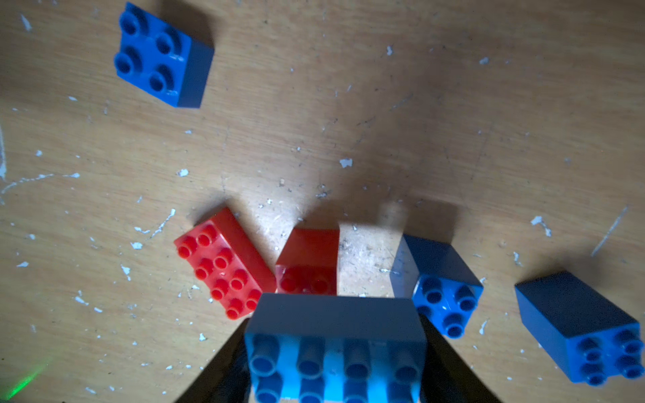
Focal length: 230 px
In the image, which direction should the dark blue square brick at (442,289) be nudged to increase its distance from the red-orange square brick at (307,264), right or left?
right
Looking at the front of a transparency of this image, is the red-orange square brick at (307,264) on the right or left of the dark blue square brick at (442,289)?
left
